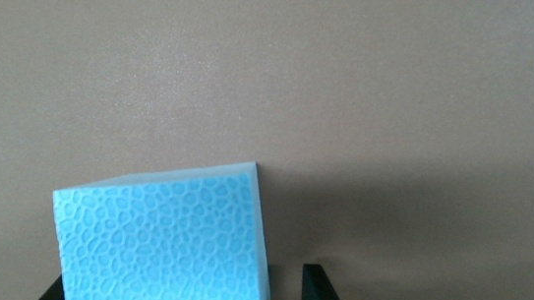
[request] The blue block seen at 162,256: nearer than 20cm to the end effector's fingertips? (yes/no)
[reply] Yes.
